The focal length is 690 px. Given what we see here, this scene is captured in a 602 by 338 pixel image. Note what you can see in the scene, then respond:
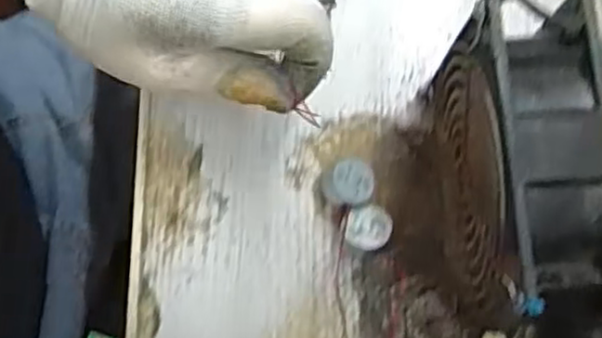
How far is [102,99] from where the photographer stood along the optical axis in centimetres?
51.2

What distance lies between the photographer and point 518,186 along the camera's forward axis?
241 mm

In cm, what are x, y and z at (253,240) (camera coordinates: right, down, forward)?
(-2.4, 3.6, 35.4)

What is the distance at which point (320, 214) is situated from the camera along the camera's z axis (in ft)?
1.165

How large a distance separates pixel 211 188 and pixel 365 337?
0.108 metres

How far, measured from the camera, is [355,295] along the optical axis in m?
0.350

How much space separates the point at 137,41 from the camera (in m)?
0.273

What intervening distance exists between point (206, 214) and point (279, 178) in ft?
0.135

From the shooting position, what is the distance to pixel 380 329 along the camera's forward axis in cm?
34.6

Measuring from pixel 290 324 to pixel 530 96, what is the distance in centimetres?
16.7

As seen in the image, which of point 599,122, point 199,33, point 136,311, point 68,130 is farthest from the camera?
point 68,130

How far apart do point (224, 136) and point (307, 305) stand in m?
0.096

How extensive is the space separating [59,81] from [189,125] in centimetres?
18.2

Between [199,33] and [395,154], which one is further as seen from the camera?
[395,154]

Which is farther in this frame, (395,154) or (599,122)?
(395,154)

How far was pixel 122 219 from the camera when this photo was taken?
49.9 cm

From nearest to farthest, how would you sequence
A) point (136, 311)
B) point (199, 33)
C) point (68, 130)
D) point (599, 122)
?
point (599, 122), point (199, 33), point (136, 311), point (68, 130)

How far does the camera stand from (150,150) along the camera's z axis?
35.7 centimetres

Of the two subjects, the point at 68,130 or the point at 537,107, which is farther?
the point at 68,130

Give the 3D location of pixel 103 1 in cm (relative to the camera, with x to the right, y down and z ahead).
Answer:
(-7.8, -6.6, 27.4)

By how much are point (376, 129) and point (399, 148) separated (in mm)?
16

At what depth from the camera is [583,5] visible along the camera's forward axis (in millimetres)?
256

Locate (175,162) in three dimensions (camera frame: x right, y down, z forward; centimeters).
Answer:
(-6.4, -0.3, 35.6)
